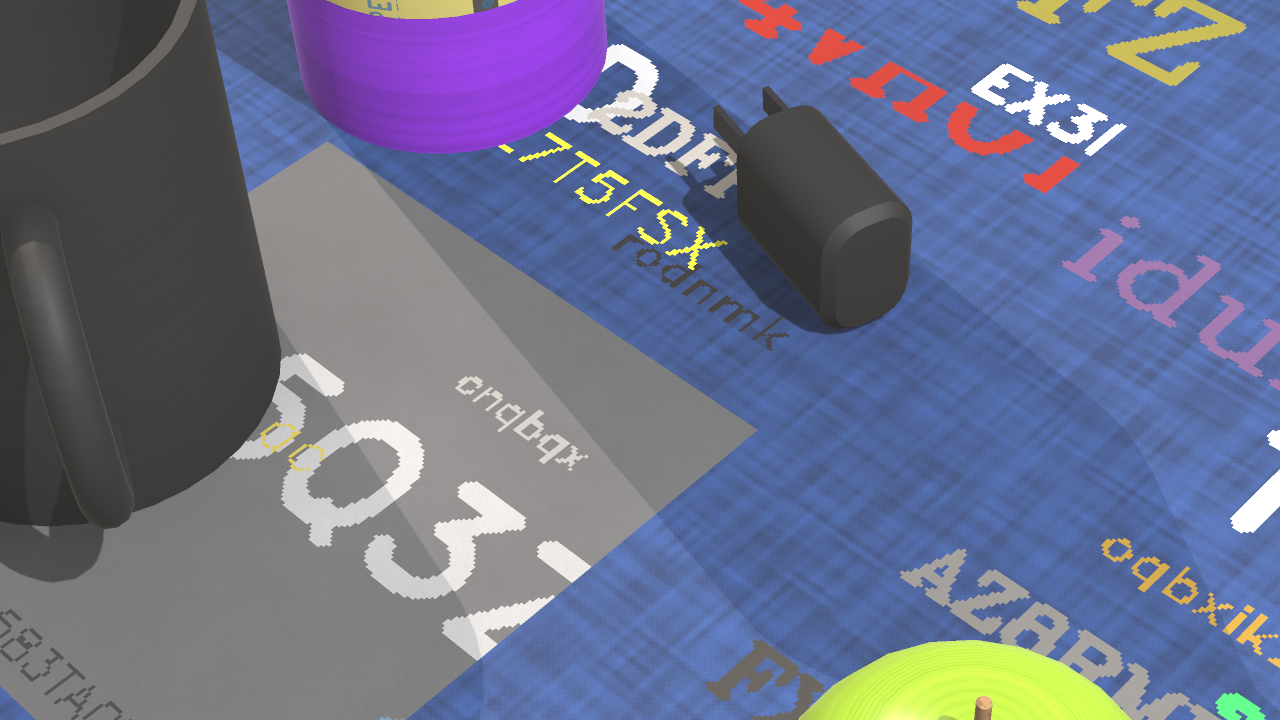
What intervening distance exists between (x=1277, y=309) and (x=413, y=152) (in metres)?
0.20

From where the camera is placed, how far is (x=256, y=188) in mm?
550

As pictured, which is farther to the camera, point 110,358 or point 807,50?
point 807,50

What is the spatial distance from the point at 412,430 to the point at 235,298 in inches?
1.89

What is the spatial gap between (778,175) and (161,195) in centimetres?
13.4

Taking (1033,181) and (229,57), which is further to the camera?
(229,57)

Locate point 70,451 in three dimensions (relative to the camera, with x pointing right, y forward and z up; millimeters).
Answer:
(-100, 416, -16)

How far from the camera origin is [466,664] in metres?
0.45

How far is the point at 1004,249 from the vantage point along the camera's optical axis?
1.725 ft

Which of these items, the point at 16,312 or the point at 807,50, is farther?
the point at 807,50

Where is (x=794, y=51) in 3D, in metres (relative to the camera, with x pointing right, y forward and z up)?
(0.038, 0.577, 0.075)

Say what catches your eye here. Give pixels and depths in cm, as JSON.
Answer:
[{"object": "mug", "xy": [128, 260], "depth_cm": 44.0}]

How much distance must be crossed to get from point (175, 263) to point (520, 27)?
0.12 m

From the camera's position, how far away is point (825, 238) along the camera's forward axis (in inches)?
19.23

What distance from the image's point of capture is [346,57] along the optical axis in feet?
1.78

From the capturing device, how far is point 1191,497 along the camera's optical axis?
1.556 feet

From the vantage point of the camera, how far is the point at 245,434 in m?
0.49

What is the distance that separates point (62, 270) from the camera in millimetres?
410
